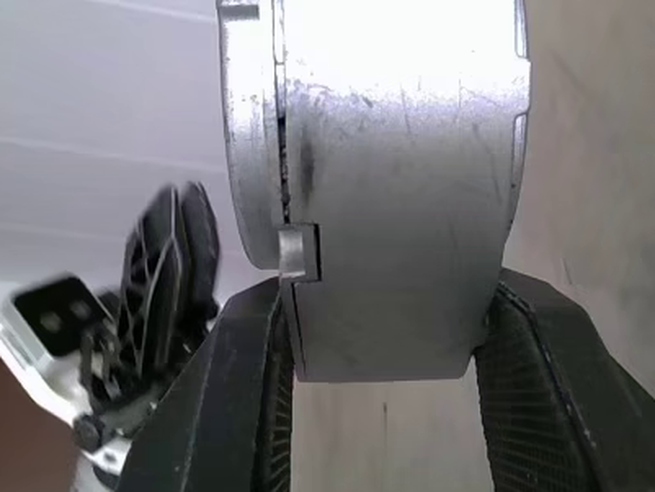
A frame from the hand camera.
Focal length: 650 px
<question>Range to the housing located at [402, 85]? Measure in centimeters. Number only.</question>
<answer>7.4</answer>
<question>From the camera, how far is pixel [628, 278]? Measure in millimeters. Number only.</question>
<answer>155</answer>
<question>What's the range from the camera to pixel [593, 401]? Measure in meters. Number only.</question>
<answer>0.065</answer>
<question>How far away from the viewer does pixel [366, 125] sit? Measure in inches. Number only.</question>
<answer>2.9</answer>
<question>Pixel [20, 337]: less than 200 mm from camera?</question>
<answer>no</answer>
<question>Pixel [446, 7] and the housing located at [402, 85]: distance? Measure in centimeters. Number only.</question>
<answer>1.1</answer>
